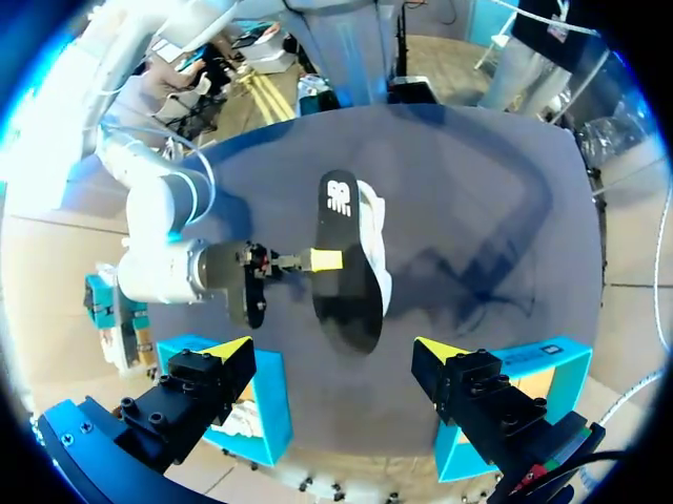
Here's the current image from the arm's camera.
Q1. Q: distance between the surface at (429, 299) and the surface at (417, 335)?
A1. approx. 8.2 centimeters

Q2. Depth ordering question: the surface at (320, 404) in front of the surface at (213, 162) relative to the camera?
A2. yes

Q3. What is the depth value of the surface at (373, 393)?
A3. approx. 45.1 centimeters

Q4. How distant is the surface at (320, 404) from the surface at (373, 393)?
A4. approx. 14.4 centimeters

